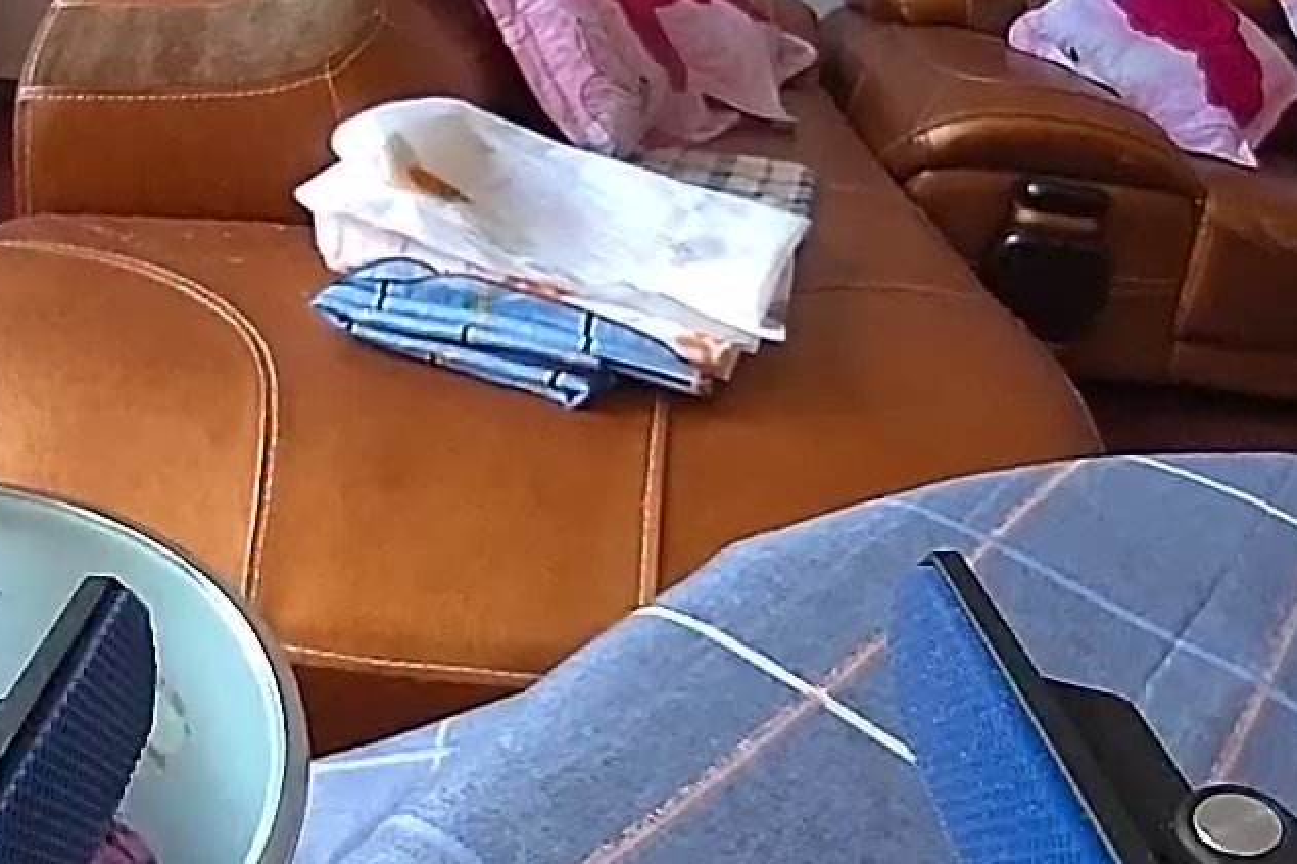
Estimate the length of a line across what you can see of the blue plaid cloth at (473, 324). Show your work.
Actual size: about 27.8 cm
Edge pixels: (334, 283), (692, 391)
Size in pixels = sqrt((692 - 334)^2 + (391 - 283)^2) = 374 px
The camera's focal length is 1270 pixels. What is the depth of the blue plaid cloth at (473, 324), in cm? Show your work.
Distance = focal length * actual size / size in pixels = 1270 * 27.8 / 374 = 94.4 cm
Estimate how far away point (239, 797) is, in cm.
26.4
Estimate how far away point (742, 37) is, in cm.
188.9
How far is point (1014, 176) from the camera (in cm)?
171.8
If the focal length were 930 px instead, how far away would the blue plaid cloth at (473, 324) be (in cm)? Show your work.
Distance = focal length * actual size / size in pixels = 930 * 27.8 / 374 = 69.1 cm
